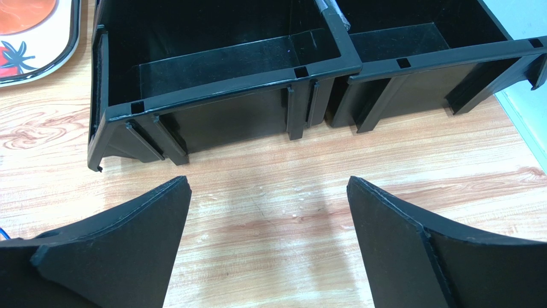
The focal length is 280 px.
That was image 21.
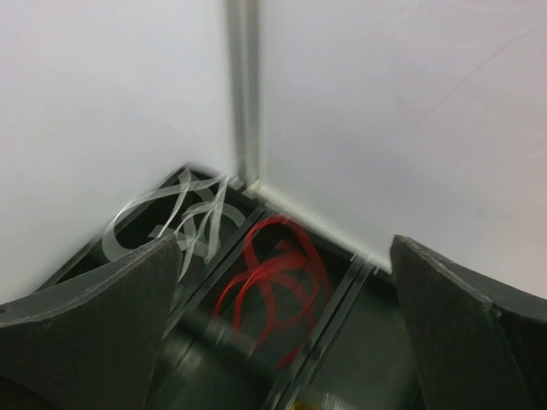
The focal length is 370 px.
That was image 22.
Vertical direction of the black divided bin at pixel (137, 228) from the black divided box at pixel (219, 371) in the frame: up
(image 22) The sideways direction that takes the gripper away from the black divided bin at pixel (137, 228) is right.
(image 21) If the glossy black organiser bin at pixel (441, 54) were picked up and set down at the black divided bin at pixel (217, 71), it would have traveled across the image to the left.
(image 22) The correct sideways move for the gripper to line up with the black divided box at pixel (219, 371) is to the left.
